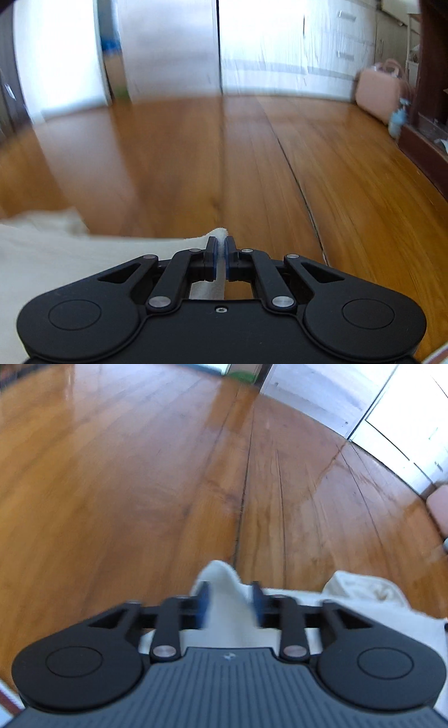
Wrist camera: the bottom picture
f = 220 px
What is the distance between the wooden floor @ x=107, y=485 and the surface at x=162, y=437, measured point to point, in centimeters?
14.6 centimeters
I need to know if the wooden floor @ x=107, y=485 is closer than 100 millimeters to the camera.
no
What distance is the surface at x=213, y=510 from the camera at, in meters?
0.278 meters
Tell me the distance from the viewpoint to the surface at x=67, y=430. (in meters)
0.279 meters
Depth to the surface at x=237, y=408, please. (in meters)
0.524 meters
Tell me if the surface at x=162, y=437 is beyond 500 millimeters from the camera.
no
